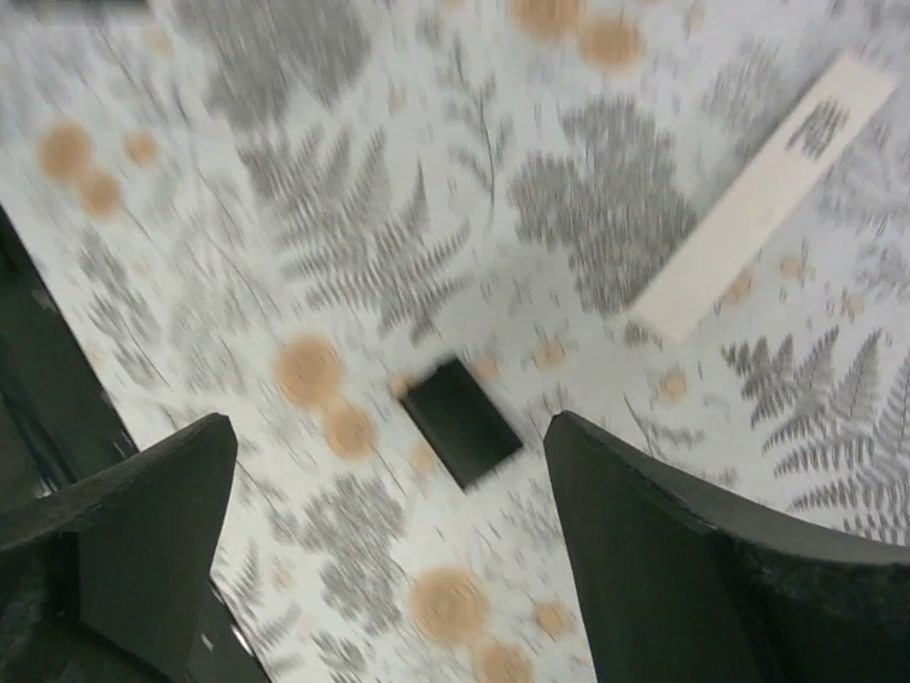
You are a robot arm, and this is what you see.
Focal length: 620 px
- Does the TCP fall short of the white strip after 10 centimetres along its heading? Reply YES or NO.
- YES
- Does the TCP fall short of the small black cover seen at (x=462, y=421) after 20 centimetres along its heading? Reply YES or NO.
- NO
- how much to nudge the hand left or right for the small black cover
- It comes to 3.7 centimetres right.
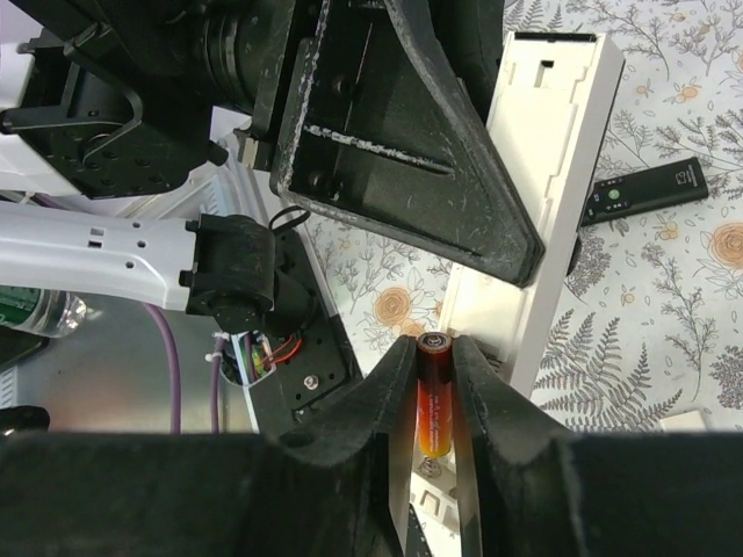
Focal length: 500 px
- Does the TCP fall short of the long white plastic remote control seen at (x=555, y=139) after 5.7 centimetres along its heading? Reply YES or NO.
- NO
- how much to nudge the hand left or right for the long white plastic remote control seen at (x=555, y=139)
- It comes to 3.2 centimetres right.
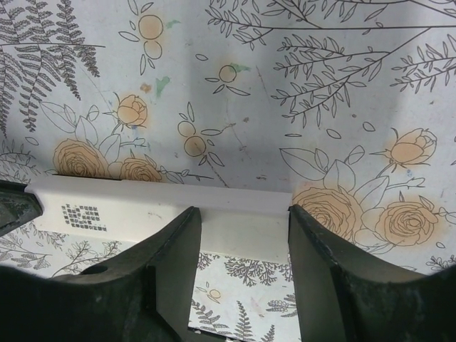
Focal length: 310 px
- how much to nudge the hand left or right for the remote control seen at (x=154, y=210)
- It comes to 4.4 centimetres left.
